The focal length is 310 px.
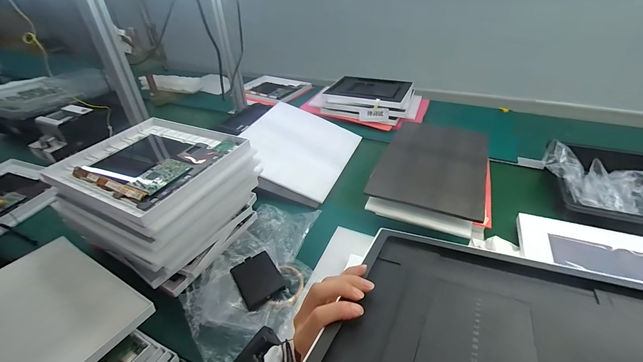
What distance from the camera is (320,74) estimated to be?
7.784 feet

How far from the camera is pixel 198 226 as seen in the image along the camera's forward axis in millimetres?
562

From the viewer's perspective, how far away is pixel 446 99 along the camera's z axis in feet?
4.433

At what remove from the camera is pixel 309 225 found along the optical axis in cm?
66.8

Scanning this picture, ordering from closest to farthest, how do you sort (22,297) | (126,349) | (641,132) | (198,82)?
(126,349) < (22,297) < (641,132) < (198,82)

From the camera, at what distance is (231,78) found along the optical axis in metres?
1.251

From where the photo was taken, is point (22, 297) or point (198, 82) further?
point (198, 82)

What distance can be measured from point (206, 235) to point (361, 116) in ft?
2.316

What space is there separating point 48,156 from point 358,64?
221.7cm

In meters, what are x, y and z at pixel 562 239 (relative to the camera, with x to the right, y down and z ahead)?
(0.502, 0.122, 0.638)

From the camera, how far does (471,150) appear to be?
30.64 inches

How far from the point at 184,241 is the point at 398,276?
393 mm

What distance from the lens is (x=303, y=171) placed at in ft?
2.841

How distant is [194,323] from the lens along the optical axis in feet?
1.809

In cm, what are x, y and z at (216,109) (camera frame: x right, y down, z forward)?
(-54.7, -37.4, 159.2)

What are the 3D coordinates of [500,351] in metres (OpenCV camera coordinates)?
(0.143, 0.136, 0.244)

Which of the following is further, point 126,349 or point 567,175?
point 567,175

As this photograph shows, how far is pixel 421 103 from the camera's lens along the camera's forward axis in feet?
4.022

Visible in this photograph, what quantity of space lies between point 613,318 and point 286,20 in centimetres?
192.4

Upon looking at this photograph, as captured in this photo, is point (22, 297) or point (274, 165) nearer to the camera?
point (22, 297)

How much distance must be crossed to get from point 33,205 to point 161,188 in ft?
1.933

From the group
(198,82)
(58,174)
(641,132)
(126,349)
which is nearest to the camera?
(126,349)

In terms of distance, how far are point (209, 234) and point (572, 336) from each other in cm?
56.6
